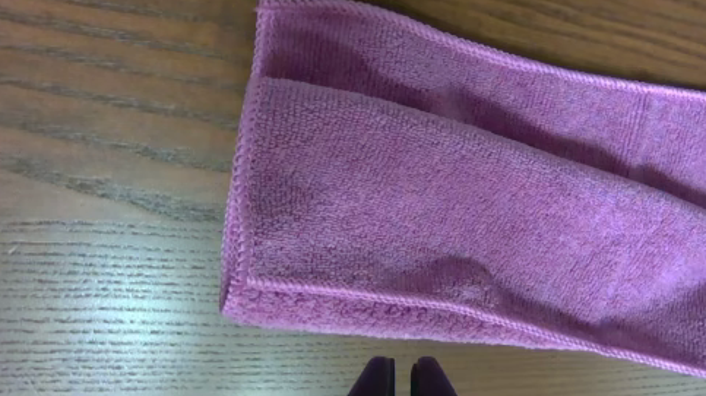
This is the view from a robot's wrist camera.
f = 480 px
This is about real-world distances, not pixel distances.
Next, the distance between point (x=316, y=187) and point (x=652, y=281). 0.165 metres.
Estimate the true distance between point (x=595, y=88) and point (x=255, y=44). 0.138 metres.
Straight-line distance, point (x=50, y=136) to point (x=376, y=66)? 0.112 metres.
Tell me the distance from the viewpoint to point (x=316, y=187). 0.163 metres.
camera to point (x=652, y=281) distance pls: 0.209 metres.
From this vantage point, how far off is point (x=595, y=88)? 0.193 metres.
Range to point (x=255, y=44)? 0.169 metres.
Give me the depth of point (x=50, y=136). 0.167 metres.
